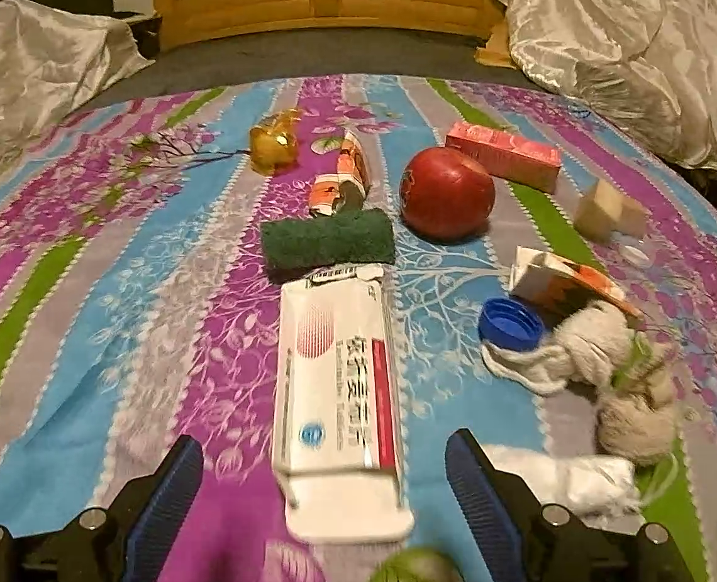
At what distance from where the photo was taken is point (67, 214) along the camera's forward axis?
347 millimetres

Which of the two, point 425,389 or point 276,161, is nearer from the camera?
point 425,389

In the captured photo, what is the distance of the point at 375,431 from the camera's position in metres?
0.158

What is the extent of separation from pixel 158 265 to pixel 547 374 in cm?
27.5

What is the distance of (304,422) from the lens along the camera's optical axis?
0.537ft

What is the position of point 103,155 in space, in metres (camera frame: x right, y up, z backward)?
(-0.376, 0.221, -0.465)

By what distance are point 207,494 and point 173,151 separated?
43.6cm

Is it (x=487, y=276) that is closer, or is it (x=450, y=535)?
(x=450, y=535)

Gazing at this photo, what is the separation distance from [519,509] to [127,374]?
0.208m

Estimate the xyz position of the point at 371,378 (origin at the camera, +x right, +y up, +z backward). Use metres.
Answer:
(0.006, -0.040, -0.174)

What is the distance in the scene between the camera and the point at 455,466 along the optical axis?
0.336ft

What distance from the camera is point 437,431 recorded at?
0.175m

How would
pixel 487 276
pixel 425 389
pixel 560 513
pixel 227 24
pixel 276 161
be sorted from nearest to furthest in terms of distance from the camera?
pixel 560 513, pixel 425 389, pixel 487 276, pixel 276 161, pixel 227 24

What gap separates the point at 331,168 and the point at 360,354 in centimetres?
26.2

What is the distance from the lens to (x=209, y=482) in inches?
5.90

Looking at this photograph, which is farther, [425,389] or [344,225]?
[344,225]

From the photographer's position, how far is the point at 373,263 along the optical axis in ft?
0.880

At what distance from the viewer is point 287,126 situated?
0.394 meters

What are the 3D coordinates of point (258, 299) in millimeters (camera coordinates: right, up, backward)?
(-63, -5, -236)

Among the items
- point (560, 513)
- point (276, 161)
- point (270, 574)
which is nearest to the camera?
point (560, 513)

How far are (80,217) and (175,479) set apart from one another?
38.8 centimetres

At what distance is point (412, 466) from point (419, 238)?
0.185 m

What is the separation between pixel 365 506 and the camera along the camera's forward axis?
14.3cm
